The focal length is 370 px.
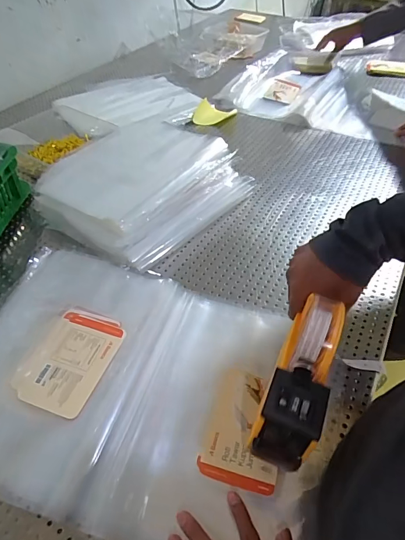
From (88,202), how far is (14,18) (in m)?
0.63

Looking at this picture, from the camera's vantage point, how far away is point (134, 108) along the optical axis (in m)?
0.93

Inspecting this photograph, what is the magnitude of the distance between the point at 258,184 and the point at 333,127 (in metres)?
0.37

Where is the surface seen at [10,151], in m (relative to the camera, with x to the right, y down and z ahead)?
(-0.346, -0.214, 0.660)

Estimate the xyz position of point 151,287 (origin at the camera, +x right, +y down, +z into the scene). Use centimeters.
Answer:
(-7.8, 2.7, 56.3)

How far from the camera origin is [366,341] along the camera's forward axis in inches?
20.65

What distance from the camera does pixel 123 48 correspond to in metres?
1.19

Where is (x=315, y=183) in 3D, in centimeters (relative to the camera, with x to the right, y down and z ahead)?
(24.7, -18.8, 79.7)

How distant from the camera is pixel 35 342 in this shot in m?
0.49

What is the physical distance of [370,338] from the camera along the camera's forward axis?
528 millimetres

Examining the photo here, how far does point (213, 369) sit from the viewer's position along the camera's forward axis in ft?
1.58

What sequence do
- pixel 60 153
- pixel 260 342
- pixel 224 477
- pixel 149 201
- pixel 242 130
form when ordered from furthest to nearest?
pixel 242 130 → pixel 60 153 → pixel 149 201 → pixel 260 342 → pixel 224 477

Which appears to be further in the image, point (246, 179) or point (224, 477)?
point (246, 179)

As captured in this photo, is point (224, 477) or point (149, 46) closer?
point (224, 477)

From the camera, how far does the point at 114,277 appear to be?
55.9 centimetres

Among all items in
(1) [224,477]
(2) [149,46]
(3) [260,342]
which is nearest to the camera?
(1) [224,477]

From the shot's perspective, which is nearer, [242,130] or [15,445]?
[15,445]

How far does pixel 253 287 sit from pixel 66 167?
39.0 centimetres

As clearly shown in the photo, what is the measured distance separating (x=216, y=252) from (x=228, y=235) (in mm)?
48

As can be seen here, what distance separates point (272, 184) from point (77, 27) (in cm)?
77.5

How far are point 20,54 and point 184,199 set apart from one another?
66.8cm

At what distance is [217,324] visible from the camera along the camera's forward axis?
520 mm

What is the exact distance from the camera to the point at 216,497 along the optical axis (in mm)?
389
